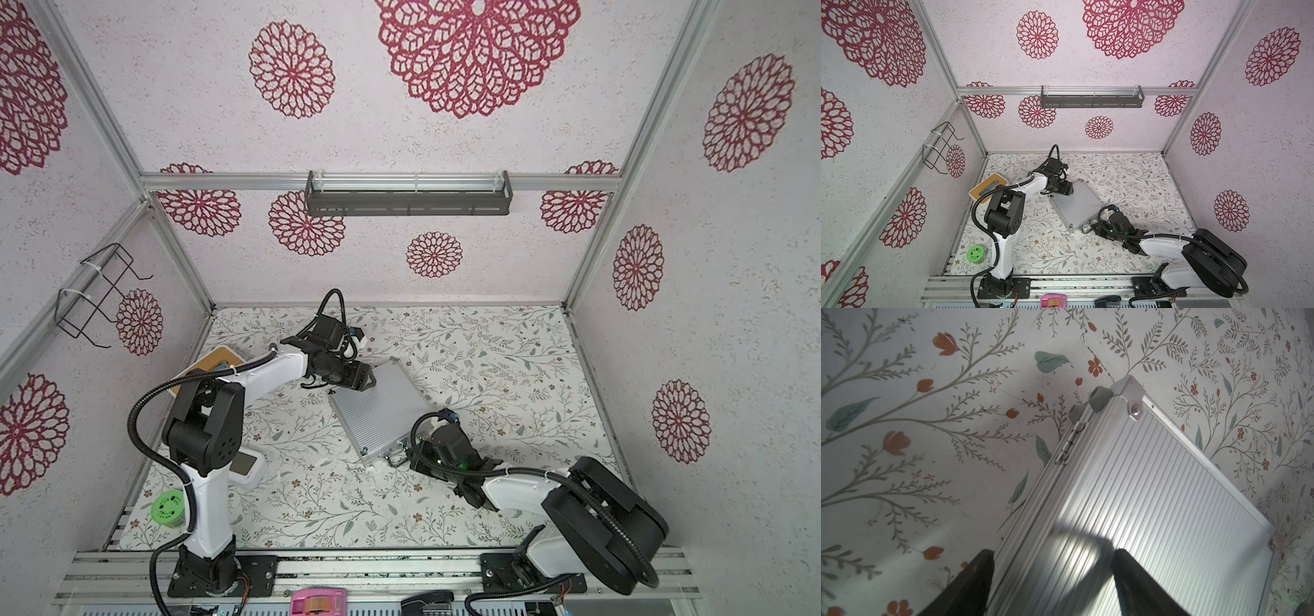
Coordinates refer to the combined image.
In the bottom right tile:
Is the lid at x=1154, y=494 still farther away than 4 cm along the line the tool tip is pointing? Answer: no
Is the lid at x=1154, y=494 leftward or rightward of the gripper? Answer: right
